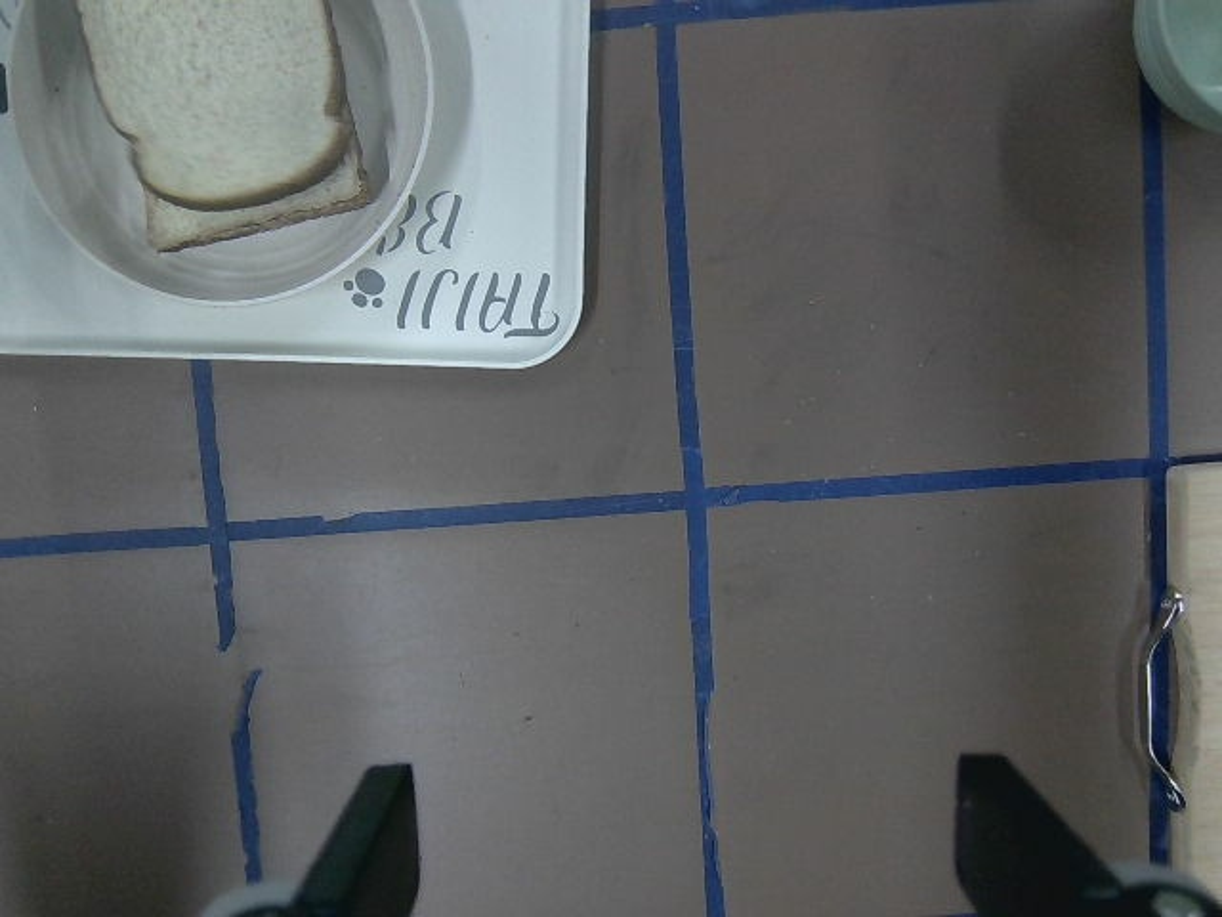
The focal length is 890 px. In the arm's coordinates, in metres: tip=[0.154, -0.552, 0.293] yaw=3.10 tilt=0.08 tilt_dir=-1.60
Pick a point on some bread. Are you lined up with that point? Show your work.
Bread: pixel (222, 90)
Going straight down, the gripper lands at: (641, 555)
Offset right in the image ≈ -0.183 m
Offset up in the image ≈ 0.220 m
Image right, in the arm's axes = (cos(yaw), sin(yaw)) = (cos(3.10), sin(3.10)) = (-0.999, 0.042)
Image up, in the arm's axes = (-sin(yaw), cos(yaw)) = (-0.042, -0.999)
Move = offset right × image right + offset up × image up = -0.183 × (-0.999, 0.042) + 0.220 × (-0.042, -0.999) = (0.174, -0.227) m
New position = tip + move = (0.154, -0.552) + (0.174, -0.227) = (0.328, -0.779) m
Distance to move = √(0.174² + (-0.227)²) = 0.286 m
Lined up (within 0.02 m)? 0.286 ≥ 0.02, so no
